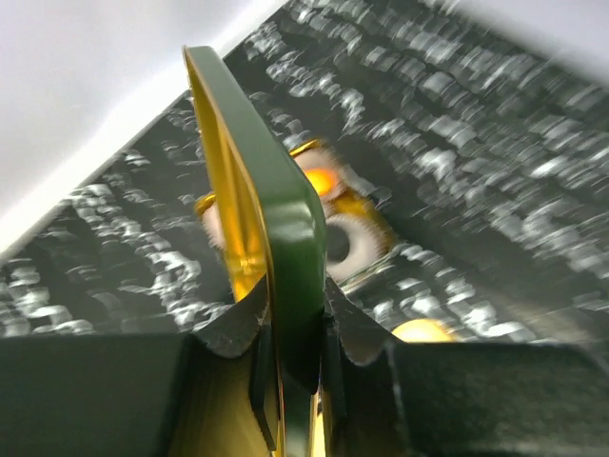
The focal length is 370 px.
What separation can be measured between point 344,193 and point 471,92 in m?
0.26

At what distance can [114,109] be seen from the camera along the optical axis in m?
0.52

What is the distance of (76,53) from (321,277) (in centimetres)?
48.3

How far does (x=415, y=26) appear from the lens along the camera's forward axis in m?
0.57

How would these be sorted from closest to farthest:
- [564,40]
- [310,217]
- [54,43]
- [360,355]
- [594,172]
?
[360,355], [310,217], [54,43], [594,172], [564,40]

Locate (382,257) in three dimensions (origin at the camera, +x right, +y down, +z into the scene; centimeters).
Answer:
(8.4, 2.8, 41.1)

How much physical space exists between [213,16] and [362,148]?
0.30m

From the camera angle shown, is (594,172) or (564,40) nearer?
(594,172)

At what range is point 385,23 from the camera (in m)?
0.58

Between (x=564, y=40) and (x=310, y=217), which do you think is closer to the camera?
(x=310, y=217)

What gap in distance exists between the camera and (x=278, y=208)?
0.301 ft

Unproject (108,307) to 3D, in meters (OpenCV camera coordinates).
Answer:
(-0.239, 0.091, 0.445)

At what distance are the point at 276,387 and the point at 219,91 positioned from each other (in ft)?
0.35

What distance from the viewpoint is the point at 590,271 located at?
1.407ft

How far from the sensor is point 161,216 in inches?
19.06

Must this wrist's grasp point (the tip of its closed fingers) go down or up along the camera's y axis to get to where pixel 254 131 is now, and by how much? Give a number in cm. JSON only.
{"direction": "up", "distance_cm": 5.1}

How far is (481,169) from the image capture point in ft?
1.58

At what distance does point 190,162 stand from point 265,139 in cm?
42.8

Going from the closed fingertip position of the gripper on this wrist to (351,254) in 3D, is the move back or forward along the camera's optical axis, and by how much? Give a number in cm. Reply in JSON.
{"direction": "forward", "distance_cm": 28.7}

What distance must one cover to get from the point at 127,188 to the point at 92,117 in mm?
106

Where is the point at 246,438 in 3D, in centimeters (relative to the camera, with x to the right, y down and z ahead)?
(-1.1, 4.0, 7.2)

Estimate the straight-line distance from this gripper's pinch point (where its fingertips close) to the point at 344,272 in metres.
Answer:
0.28

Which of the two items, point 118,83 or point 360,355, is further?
point 118,83

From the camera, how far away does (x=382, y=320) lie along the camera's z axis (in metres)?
0.42

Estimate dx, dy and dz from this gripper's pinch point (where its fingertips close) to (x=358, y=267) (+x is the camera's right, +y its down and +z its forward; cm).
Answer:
(6.3, 2.2, 28.5)

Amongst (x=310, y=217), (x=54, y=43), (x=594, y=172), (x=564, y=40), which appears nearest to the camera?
(x=310, y=217)

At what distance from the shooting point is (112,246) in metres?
0.47
